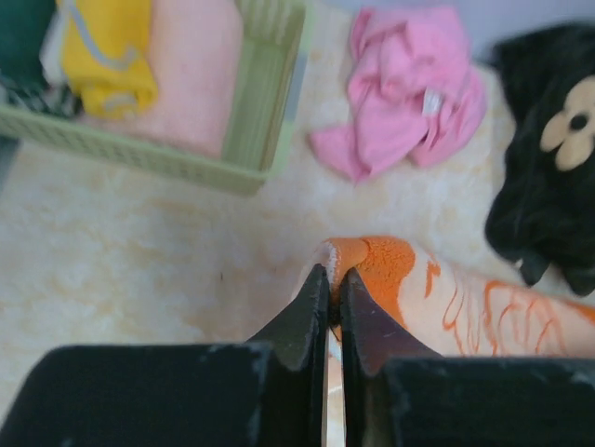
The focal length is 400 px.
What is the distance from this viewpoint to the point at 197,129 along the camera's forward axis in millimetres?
384

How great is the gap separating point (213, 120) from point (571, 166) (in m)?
0.41

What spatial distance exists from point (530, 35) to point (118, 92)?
0.55m

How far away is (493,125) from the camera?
1.836 feet

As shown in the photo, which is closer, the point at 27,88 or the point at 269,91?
the point at 27,88

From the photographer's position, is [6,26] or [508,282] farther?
[508,282]

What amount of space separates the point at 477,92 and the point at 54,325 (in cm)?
54.7

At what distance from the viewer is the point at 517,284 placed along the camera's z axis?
1.636 feet

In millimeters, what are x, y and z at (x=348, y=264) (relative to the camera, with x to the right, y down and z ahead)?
(19, 15, 146)

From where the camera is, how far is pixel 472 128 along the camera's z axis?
511 millimetres

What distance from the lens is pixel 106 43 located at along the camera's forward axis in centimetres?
33.6

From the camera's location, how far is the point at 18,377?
1.183 ft

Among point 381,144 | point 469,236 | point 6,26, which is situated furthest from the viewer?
point 469,236

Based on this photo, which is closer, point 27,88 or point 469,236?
point 27,88

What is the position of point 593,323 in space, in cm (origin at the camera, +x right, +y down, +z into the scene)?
(39.5, 13.4, 49.6)

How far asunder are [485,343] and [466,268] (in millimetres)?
92

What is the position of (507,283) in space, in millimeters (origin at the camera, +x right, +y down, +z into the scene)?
(268, 77, 489)

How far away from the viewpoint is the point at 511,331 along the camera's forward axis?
1.527ft

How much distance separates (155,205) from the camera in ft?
1.38

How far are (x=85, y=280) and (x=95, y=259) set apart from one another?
21mm

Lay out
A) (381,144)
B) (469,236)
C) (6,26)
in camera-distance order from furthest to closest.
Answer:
1. (469,236)
2. (381,144)
3. (6,26)

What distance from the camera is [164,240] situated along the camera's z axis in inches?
16.33

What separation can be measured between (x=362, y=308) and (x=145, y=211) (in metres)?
0.36
